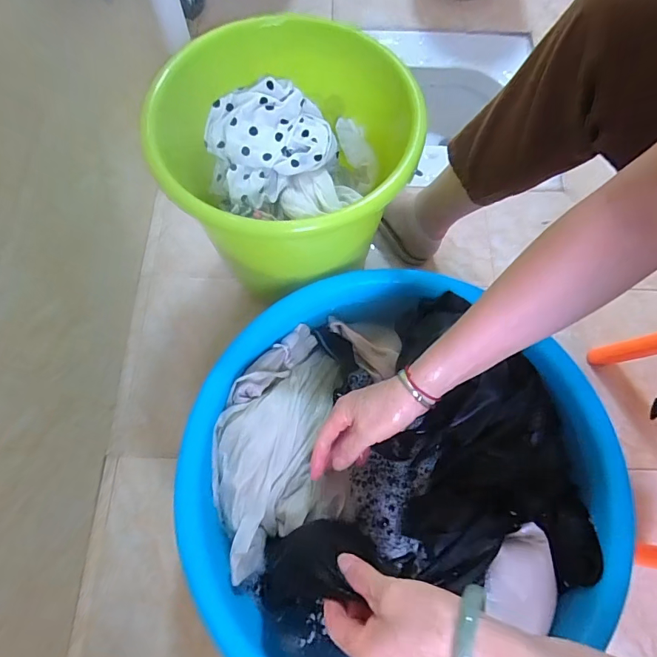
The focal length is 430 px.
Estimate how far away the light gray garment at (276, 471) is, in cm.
50.6
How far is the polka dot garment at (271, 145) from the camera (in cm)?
60.0
